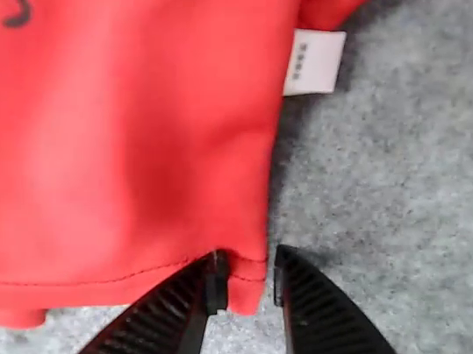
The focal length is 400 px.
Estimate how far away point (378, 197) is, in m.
0.104
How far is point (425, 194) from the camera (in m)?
0.102
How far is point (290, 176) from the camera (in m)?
0.105
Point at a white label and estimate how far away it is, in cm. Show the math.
Location: (314, 62)
Opposite edges: (308, 93), (321, 31)
Span in pixels = √((321 - 308)² + (93 - 31)²) = 63 px
Physical span ≈ 1.3 cm
Distance = focal length × physical span / span in pixels = 400 × 1.3 / 63 = 8.3 cm
